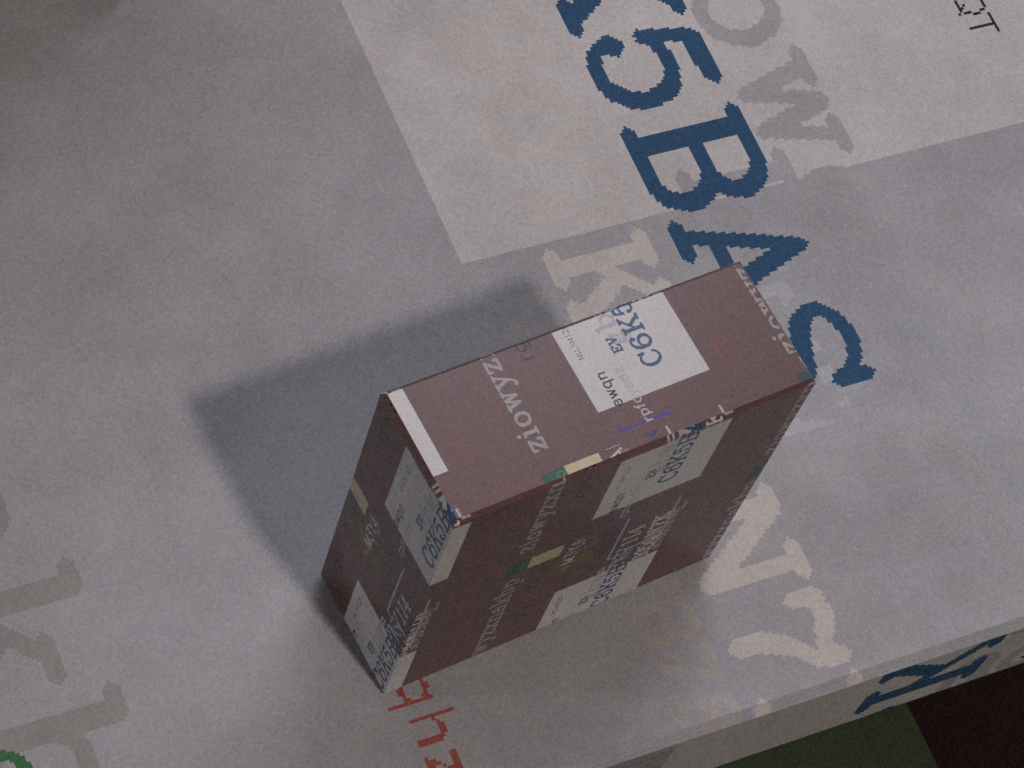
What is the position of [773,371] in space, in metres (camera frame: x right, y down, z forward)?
(0.048, -0.002, 0.495)

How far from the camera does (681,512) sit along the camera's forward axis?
0.524m

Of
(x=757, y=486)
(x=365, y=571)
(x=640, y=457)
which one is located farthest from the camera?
(x=757, y=486)

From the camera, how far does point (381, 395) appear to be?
47.7 cm

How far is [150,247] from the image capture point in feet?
1.871

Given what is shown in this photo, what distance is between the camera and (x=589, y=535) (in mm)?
508

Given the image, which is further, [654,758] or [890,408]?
[890,408]

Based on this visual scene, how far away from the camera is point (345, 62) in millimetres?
605

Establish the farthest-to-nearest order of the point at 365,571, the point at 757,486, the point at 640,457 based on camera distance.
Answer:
the point at 757,486, the point at 365,571, the point at 640,457

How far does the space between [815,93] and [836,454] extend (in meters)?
0.096

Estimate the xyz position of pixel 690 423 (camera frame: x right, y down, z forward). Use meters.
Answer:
(0.032, 0.007, 0.486)

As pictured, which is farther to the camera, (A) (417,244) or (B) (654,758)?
(A) (417,244)

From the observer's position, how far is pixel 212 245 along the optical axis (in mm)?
574

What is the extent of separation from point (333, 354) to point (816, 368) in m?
0.107

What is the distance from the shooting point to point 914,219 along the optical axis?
0.616 m

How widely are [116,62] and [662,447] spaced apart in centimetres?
17.6

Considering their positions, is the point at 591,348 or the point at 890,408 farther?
the point at 890,408

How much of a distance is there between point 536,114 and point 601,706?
144 mm

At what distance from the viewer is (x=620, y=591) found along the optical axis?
21.64 inches

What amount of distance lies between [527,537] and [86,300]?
0.124 m

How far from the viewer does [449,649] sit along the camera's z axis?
0.526 m

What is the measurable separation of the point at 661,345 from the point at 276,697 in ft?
0.346

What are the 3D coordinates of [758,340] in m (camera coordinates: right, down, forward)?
(0.046, -0.008, 0.498)
